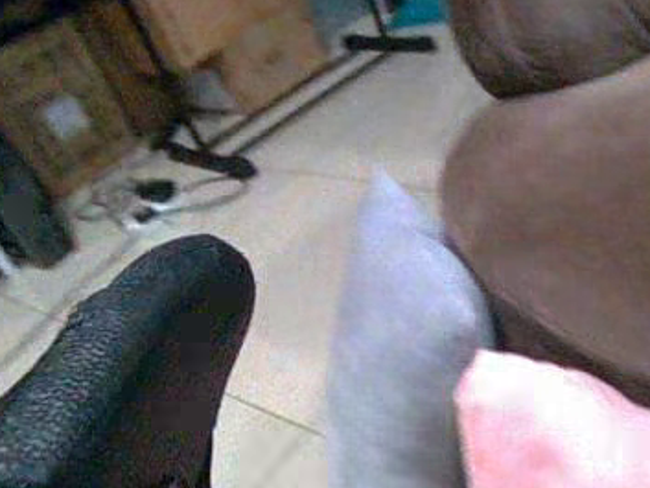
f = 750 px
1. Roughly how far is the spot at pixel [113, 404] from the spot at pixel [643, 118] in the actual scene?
61.2 centimeters
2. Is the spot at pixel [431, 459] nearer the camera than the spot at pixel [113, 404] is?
no
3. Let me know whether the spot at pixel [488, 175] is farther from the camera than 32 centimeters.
yes
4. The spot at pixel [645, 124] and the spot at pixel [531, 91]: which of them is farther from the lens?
the spot at pixel [531, 91]
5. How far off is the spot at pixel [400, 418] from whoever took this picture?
61.3 centimeters
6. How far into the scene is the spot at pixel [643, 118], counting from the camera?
59.8 centimeters
